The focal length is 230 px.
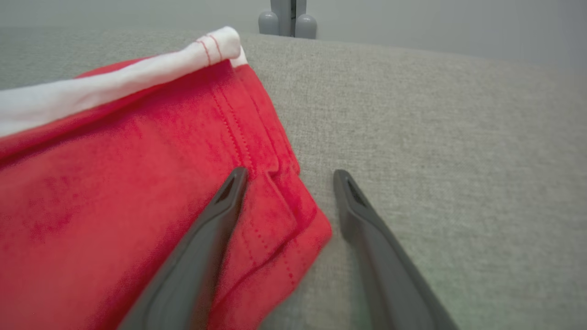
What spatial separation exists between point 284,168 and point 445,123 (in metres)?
0.086

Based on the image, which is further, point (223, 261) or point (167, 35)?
point (167, 35)

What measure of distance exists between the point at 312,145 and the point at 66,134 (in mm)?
114

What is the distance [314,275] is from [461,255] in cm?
5.3

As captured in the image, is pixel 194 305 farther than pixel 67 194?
No

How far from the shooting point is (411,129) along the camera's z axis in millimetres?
111

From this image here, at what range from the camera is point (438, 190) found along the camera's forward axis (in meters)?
0.093

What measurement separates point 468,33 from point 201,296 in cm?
51.8

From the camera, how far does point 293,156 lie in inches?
4.03

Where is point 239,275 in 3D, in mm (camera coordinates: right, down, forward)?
(-17, 37, 72)

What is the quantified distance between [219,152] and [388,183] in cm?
7.5

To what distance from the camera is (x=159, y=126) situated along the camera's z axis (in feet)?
0.355

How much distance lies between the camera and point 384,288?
0.198ft

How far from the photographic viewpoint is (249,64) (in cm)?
14.0

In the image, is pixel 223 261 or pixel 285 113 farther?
pixel 285 113

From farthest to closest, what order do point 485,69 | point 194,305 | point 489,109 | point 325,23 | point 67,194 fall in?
point 325,23 → point 485,69 → point 489,109 → point 67,194 → point 194,305

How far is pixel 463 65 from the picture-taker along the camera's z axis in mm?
144

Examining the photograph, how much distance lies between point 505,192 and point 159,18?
59.7cm

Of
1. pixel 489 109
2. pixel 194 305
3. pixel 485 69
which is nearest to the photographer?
pixel 194 305

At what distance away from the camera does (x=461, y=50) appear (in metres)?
0.396

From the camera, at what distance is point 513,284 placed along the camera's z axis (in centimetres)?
7.3

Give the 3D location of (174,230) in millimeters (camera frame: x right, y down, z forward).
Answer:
(-44, 26, 83)

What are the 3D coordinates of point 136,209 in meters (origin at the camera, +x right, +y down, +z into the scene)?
(-0.061, 0.019, 0.087)
